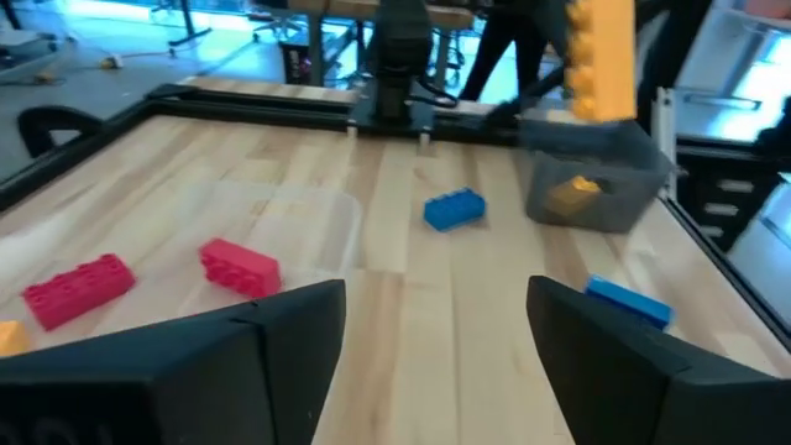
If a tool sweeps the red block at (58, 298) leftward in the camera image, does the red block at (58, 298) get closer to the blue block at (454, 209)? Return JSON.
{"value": "no"}
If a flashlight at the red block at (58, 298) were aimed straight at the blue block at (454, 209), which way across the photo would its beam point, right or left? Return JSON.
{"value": "right"}
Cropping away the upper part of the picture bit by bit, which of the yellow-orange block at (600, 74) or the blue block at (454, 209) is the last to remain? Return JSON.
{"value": "the blue block"}
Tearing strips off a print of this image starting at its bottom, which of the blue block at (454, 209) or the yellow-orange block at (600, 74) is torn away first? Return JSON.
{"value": "the blue block"}
